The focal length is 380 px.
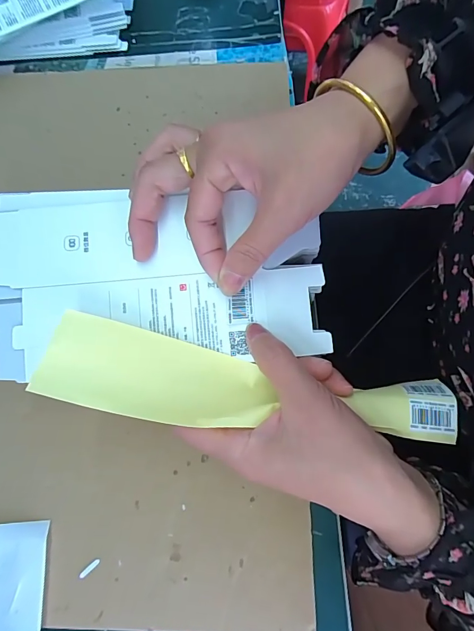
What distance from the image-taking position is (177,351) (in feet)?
0.794

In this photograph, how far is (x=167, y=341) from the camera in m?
0.242

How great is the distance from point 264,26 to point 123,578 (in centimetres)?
55.4

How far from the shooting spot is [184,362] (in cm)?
24.1

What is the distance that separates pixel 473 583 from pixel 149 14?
608 millimetres

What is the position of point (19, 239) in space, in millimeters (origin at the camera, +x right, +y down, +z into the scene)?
(-151, -53, 259)

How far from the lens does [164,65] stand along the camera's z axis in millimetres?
417

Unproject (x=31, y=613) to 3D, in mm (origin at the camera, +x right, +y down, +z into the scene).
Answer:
(-132, 191, 244)

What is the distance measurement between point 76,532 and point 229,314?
188 millimetres

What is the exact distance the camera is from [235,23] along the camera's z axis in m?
0.437

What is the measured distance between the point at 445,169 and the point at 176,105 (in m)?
0.283

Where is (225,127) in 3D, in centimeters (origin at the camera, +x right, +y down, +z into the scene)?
(-0.7, -10.2, 20.2)

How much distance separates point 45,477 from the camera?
0.908ft

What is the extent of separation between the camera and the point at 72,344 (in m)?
0.225

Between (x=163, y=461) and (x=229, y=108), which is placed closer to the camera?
(x=163, y=461)

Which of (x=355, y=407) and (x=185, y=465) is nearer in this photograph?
(x=355, y=407)

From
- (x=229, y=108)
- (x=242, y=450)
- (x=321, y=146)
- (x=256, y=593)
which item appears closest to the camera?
(x=321, y=146)

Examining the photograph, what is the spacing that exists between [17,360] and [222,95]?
1.093 feet

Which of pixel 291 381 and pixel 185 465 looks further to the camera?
pixel 185 465

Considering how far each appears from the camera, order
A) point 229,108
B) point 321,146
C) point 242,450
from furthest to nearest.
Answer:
point 229,108
point 242,450
point 321,146

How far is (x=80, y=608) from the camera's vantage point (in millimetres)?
250

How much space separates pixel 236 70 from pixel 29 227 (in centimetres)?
29.8

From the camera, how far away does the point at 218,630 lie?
24.3cm
